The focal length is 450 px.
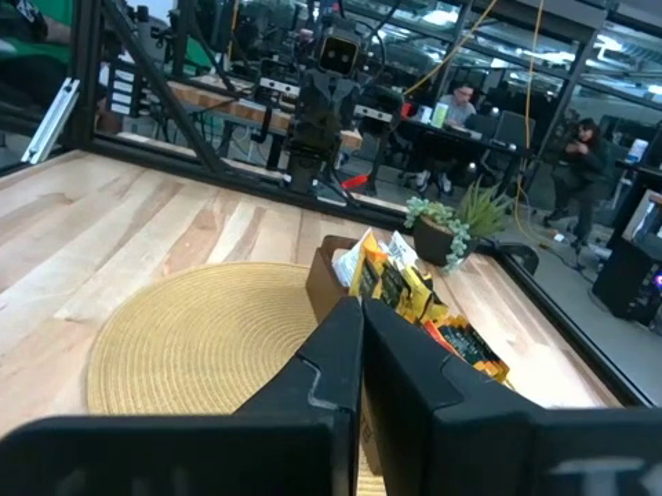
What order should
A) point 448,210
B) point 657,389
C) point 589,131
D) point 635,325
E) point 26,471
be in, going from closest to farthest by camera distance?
point 26,471, point 448,210, point 657,389, point 635,325, point 589,131

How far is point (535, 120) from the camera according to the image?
12.874 ft

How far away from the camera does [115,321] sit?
1.140 ft

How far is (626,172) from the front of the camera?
11.637ft

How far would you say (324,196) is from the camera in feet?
2.57

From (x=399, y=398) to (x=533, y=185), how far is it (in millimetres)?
4327

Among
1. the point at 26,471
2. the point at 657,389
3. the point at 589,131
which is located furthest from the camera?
the point at 589,131

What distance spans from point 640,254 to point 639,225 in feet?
1.92

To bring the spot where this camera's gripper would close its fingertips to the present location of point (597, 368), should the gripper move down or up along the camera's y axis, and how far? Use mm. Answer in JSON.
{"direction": "down", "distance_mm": 117}

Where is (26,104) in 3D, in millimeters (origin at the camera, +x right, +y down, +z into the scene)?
(-498, -236, 721)

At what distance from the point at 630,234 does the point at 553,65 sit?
5.099ft

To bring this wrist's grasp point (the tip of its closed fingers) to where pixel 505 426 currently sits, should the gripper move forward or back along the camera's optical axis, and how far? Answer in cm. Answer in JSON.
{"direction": "back", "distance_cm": 6.6}

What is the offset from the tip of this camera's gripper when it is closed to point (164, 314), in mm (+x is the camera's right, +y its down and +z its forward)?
(-149, 38, 265)

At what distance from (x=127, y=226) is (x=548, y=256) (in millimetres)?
3983

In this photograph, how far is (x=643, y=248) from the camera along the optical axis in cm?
306.6

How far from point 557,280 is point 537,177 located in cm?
102.8

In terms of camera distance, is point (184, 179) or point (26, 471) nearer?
point (26, 471)

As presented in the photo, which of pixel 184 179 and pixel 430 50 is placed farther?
pixel 430 50

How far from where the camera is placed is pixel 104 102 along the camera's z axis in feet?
2.30

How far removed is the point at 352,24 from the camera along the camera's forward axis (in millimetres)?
567

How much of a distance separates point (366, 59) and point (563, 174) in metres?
3.64

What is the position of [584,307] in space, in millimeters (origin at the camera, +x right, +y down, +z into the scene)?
(1724, 408, 3061)

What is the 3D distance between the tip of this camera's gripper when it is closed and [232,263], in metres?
0.41

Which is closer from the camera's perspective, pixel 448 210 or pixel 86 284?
pixel 86 284

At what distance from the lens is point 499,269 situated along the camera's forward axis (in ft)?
2.42

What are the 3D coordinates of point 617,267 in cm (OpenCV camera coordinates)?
(203.3, 14.2, 318.9)

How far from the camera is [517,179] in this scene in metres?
3.86
